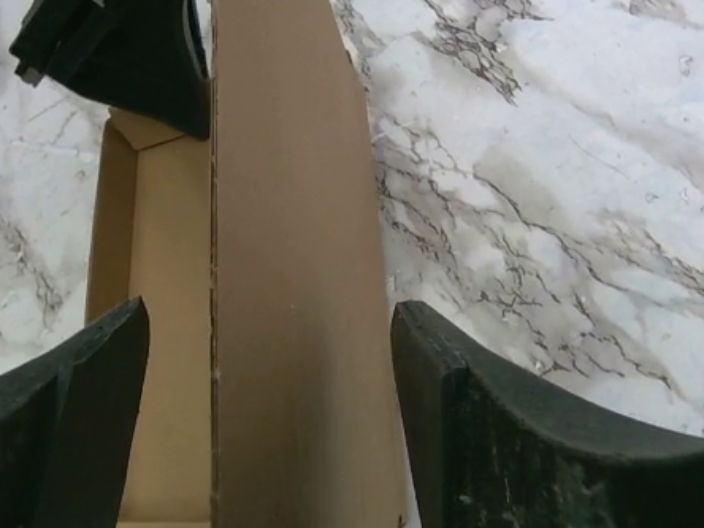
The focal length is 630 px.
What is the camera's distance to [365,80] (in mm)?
345

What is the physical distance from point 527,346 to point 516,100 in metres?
0.128

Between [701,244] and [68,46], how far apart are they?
0.280 m

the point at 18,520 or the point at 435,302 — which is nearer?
the point at 18,520

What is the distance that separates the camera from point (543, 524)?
67 mm

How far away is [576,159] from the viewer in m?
0.303

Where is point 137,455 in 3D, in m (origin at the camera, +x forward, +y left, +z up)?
(0.281, 0.098, -0.088)

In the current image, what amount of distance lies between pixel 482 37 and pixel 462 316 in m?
0.160

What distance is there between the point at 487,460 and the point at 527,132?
256 mm

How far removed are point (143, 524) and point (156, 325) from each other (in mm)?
90

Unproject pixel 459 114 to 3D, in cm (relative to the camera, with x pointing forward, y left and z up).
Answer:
(32.5, -5.5, 7.7)

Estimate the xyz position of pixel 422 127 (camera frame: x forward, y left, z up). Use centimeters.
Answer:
(32.5, -3.6, 7.1)

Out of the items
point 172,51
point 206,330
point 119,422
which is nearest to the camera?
point 119,422

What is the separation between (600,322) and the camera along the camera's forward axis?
0.271m

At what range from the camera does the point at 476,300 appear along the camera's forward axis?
28.4 centimetres

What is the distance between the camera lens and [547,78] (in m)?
0.324

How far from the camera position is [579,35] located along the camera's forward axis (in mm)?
331

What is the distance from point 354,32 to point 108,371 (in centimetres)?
29.5

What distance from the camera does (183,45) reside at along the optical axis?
266mm

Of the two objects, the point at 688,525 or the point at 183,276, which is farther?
the point at 183,276

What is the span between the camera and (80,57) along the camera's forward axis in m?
0.251

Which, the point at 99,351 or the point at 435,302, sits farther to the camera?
the point at 435,302

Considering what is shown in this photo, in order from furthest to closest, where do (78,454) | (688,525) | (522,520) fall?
1. (78,454)
2. (522,520)
3. (688,525)
